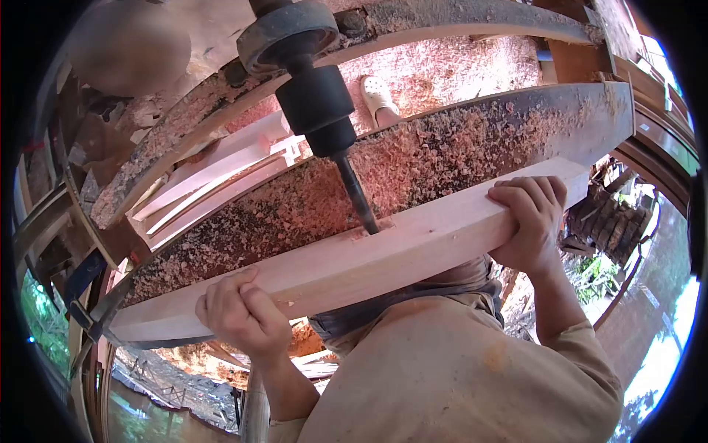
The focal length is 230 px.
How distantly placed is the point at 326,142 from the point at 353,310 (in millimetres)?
308

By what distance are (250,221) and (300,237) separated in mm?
71

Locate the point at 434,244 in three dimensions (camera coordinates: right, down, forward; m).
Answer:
(0.076, 0.021, 0.223)

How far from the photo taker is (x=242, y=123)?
71.3 cm

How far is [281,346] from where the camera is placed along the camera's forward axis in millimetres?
221

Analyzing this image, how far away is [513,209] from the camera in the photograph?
21.2 centimetres

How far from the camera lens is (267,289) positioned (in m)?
0.228

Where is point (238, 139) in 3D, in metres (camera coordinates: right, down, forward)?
(-0.370, -0.258, 0.589)

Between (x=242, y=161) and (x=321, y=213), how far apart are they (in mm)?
477

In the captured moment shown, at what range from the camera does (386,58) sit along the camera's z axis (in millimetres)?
667

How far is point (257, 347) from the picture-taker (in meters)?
0.200

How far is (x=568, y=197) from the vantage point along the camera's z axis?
0.705 ft

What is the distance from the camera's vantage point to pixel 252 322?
0.654ft

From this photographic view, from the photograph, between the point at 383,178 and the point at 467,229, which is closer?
the point at 467,229

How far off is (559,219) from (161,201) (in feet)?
3.715

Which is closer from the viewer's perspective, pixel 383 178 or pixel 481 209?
pixel 481 209

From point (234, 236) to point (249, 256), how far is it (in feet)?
0.122

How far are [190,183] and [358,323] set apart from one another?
2.451ft

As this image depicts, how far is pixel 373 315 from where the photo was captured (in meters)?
0.400

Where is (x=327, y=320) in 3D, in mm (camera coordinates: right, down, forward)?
(-65, 194, 422)
